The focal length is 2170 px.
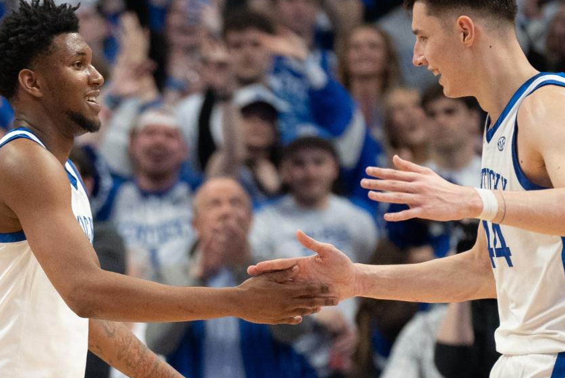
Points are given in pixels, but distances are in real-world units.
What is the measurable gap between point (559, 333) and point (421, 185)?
29.6 inches

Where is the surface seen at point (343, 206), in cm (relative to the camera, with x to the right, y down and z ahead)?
(41, 12, 1468)

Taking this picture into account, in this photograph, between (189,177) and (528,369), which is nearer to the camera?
(528,369)

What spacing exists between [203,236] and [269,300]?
230 inches

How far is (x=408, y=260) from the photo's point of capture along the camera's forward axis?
1355 cm

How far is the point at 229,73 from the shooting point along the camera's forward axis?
15.9 meters

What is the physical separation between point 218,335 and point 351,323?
1.42 metres

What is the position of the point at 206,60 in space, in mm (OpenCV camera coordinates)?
(-563, -953, 16123)

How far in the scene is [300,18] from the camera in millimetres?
16901

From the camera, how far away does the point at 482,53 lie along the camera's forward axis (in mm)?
6815

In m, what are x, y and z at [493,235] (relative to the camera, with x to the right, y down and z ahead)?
(0.66, 0.14, 6.79)

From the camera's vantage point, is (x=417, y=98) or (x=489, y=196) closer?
(x=489, y=196)

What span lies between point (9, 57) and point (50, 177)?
0.61 m

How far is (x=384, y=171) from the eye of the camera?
5928mm

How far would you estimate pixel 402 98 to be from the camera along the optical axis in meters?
15.6

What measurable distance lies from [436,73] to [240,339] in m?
5.08

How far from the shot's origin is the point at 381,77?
16.3 meters

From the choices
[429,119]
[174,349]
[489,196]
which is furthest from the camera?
[429,119]

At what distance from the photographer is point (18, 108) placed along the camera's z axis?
21.8 ft

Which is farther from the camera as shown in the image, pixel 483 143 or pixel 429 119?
pixel 429 119

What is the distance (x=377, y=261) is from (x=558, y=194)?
26.0 ft

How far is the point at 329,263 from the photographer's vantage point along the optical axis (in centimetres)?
721

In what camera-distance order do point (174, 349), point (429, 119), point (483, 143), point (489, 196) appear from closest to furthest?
point (489, 196) < point (483, 143) < point (174, 349) < point (429, 119)
